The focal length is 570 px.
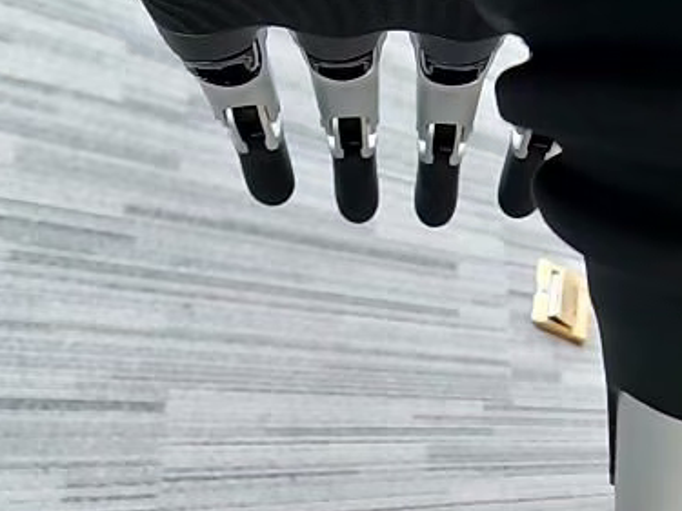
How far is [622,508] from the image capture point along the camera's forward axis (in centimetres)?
6.2

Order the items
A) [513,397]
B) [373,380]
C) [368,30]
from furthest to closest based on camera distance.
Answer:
[513,397]
[373,380]
[368,30]

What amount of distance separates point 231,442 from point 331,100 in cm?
51.5

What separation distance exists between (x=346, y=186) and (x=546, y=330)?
709 millimetres

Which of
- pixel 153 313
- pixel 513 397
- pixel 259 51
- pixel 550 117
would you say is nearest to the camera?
pixel 550 117

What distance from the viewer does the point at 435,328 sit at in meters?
0.75

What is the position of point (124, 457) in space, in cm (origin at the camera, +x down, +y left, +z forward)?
(19.9, 21.1, 56.3)

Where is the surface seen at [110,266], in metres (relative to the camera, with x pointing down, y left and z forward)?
(0.014, 0.233, 0.614)

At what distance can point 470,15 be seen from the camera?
0.09 m

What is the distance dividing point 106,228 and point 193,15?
22.24 inches

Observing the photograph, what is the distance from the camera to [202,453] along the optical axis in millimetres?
591

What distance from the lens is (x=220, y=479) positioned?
1.937 feet

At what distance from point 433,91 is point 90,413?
530mm

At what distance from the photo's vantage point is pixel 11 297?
572mm

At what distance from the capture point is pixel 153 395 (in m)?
0.59

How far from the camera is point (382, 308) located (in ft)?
2.39

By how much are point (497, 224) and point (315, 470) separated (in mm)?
452

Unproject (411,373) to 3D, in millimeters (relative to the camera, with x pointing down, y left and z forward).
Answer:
(153, -92, 718)

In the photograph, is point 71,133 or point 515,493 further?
point 515,493

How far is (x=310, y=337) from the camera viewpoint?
2.220ft

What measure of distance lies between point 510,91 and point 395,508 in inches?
26.72

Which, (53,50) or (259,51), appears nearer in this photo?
(259,51)

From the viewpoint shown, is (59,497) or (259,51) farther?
(59,497)
